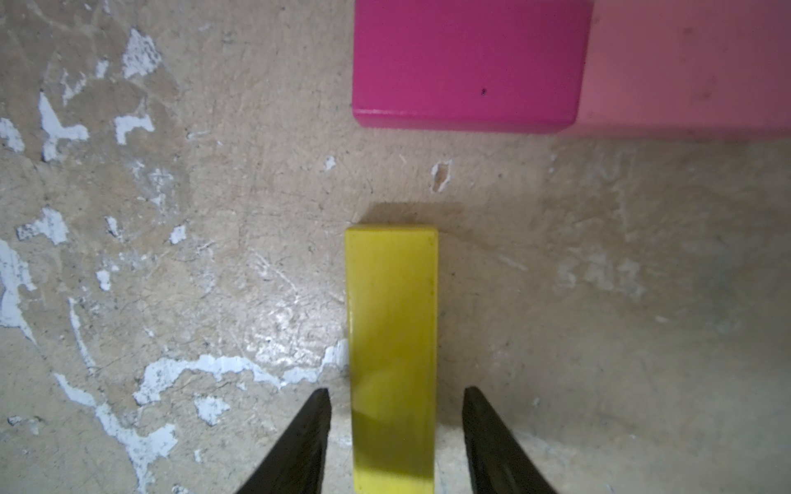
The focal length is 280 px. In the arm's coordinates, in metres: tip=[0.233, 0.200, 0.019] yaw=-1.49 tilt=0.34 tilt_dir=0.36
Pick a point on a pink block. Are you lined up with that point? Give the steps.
Pink block: at (685, 63)
Going straight down, the gripper lands at: (395, 404)
Gap right in the image ≈ 0.073 m
Gap up in the image ≈ 0.095 m
Image right, in the arm's axes = (cos(yaw), sin(yaw)) = (cos(-1.49), sin(-1.49)) = (0.081, -0.997)
Image up, in the arm's axes = (-sin(yaw), cos(yaw)) = (0.997, 0.081)
Move = gap right * image right + gap up * image up = 0.073 * (0.081, -0.997) + 0.095 * (0.997, 0.081) = (0.101, -0.065) m
New position = tip + move = (0.233, 0.200) + (0.101, -0.065) = (0.334, 0.135) m
Length of the move = sqrt(0.101^2 + (-0.065)^2) = 0.120 m
Lined up (within 0.02 m)? 0.120 >= 0.02, so no
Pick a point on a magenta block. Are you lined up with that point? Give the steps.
Magenta block: at (466, 63)
Going straight down, the gripper lands at: (395, 404)
Gap right in the image ≈ 0.019 m
Gap up in the image ≈ 0.098 m
Image right, in the arm's axes = (cos(yaw), sin(yaw)) = (cos(-1.49), sin(-1.49)) = (0.081, -0.997)
Image up, in the arm's axes = (-sin(yaw), cos(yaw)) = (0.997, 0.081)
Move = gap right * image right + gap up * image up = 0.019 * (0.081, -0.997) + 0.098 * (0.997, 0.081) = (0.099, -0.011) m
New position = tip + move = (0.233, 0.200) + (0.099, -0.011) = (0.332, 0.189) m
Length of the move = sqrt(0.099^2 + (-0.011)^2) = 0.100 m
Lined up (within 0.02 m)? 0.100 >= 0.02, so no
